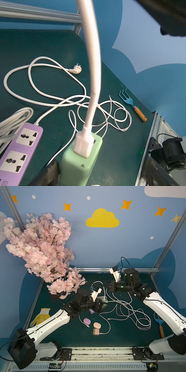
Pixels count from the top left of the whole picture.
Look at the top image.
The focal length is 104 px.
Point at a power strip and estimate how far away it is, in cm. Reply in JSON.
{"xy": [19, 154], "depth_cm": 21.7}
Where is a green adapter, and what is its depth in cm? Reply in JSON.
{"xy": [77, 162], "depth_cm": 7.7}
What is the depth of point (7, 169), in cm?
19.9
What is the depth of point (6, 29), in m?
0.38
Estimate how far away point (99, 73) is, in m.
0.06
